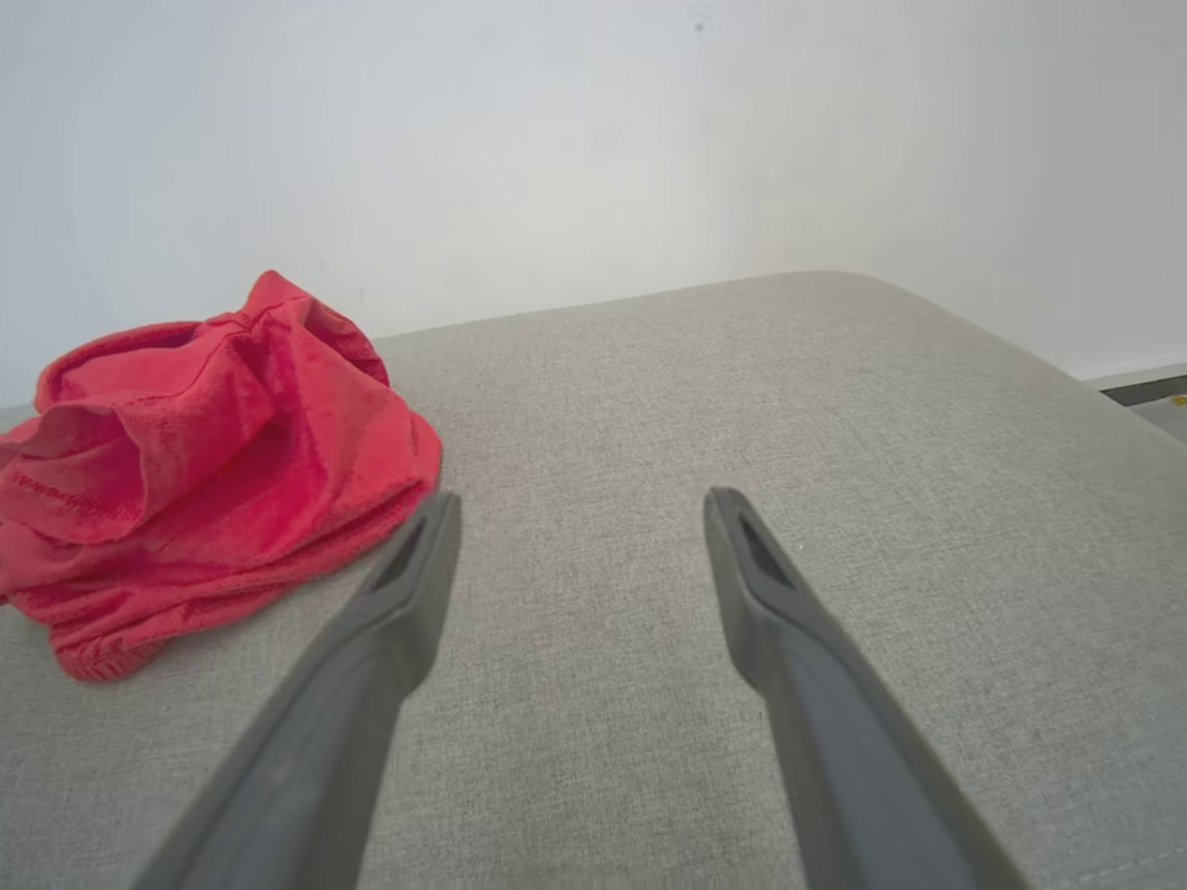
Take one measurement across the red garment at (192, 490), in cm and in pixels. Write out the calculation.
Physical span ≈ 12.8 cm
Edge pixels: (112, 335), (254, 609)
Span in the image = sqrt((254 - 112)^2 + (609 - 335)^2) = 309 px
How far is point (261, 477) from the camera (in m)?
0.236
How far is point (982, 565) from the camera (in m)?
0.231
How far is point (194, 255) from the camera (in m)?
0.597
